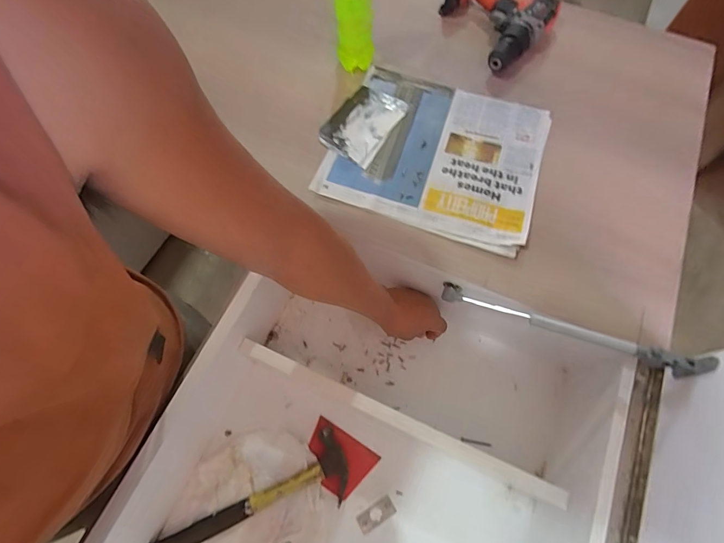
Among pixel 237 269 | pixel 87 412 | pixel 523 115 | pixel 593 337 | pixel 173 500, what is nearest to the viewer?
pixel 87 412

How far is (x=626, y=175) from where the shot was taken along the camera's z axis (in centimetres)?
61.1

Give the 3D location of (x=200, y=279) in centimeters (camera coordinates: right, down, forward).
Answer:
(-54.6, 2.7, 135.7)

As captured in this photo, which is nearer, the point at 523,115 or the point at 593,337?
the point at 593,337

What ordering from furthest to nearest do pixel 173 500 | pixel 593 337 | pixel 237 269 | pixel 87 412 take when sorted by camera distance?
pixel 237 269 → pixel 173 500 → pixel 593 337 → pixel 87 412

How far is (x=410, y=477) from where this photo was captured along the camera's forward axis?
24.31 inches

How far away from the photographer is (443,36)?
719 millimetres

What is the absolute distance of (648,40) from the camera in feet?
2.268

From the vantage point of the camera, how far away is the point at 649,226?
564mm

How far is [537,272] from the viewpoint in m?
0.543

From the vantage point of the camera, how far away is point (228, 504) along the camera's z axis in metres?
0.579

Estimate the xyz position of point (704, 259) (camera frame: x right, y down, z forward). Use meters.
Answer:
(1.184, -0.042, 1.385)

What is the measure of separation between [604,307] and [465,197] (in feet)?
0.767

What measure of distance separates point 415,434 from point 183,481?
1.135ft

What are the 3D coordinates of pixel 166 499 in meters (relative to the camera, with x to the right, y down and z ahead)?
(-0.276, 0.321, 0.572)

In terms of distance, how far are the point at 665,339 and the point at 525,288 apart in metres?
0.185

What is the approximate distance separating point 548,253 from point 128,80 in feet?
1.728

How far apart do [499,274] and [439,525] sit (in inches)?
14.96

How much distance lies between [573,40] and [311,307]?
0.676 meters

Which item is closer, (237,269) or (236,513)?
(236,513)

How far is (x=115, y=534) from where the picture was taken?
1.744 ft

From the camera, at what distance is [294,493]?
1.938 ft
